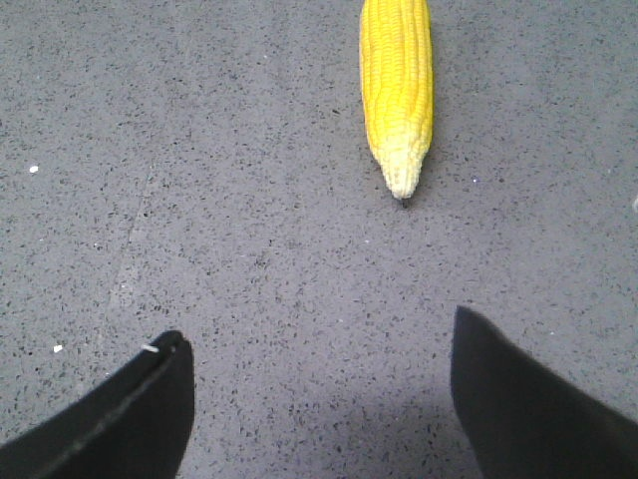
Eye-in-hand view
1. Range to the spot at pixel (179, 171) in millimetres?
335
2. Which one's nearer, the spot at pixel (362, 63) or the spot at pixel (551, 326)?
spot at pixel (551, 326)
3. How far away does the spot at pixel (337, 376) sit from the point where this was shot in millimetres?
263
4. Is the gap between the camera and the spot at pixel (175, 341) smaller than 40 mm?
No.
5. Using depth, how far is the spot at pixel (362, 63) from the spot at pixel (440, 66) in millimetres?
77
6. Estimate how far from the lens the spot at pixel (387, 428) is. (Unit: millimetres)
250
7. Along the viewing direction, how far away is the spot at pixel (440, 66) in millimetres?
387
